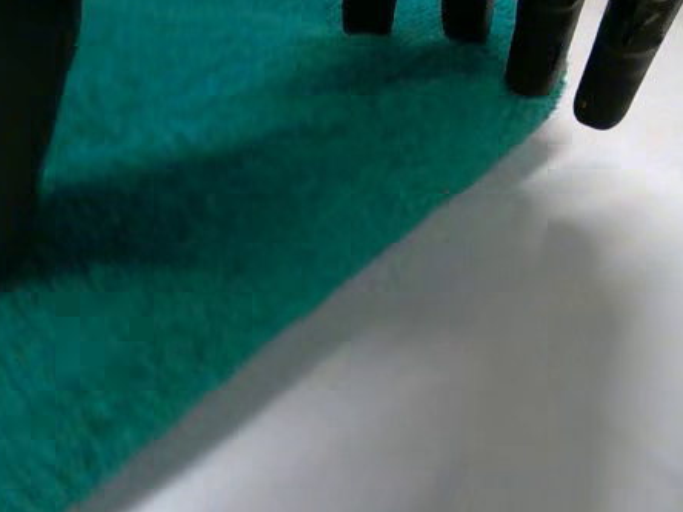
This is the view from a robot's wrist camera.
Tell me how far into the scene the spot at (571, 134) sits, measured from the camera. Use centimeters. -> 23.9 centimeters
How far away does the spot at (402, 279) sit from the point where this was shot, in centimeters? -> 15.2 centimeters
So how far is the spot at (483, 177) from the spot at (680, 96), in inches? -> 6.2 inches
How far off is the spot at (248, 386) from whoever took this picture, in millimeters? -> 122 millimeters
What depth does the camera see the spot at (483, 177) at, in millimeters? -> 202 millimeters
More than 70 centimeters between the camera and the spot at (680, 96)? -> no
